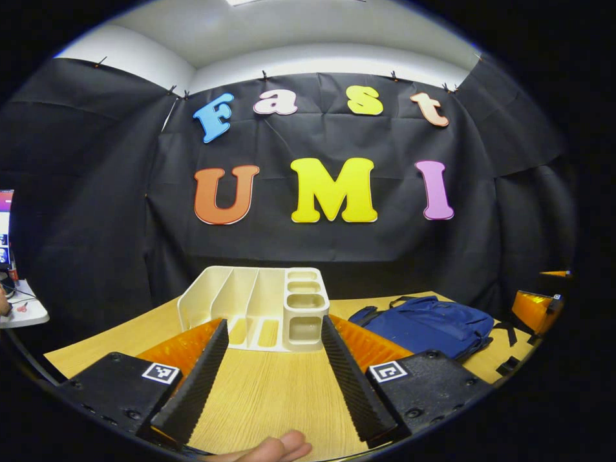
What distance separates the spot at (172, 294) from the camera? In cm, please. Close to 77.5cm.
Please verify whether the lens is less than 100cm from the spot at (235, 196). yes
how far away is the spot at (432, 238) from the camera in this shot
In cm, please. The camera is 75.3cm from the spot at (432, 238).
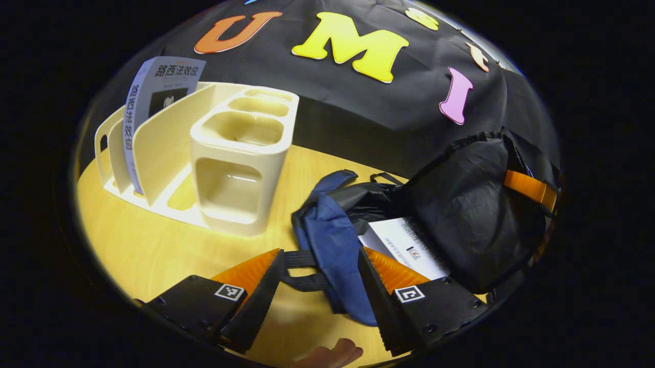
What distance separates the spot at (378, 194) from the camera? In cm, please. Close to 29.7cm.
Please verify whether the lens is less than 4cm from the spot at (395, 282). no
how far away is the spot at (384, 208) from the camera in this shot
In cm, please. The camera is 31.1cm from the spot at (384, 208).
